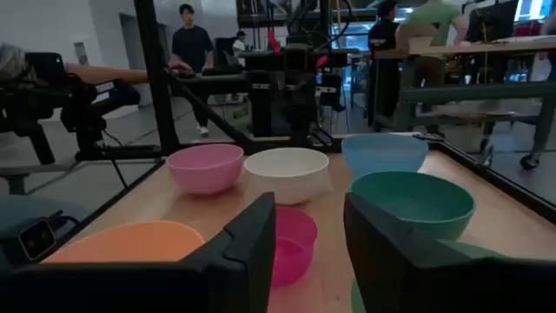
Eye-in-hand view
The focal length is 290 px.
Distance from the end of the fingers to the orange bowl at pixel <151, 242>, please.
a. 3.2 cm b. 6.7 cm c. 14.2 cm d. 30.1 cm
d
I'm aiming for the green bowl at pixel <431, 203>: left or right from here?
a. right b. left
a
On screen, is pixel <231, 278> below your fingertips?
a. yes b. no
a
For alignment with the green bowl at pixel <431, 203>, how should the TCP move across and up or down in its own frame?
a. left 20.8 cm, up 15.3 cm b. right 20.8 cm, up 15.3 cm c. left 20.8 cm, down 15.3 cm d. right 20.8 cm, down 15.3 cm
d
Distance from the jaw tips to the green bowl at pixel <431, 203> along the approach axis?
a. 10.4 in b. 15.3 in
a
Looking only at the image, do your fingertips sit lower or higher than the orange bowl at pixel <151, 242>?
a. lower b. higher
b
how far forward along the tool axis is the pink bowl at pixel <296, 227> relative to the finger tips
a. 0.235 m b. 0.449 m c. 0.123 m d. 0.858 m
a
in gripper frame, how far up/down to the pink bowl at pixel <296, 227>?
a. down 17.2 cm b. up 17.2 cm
a
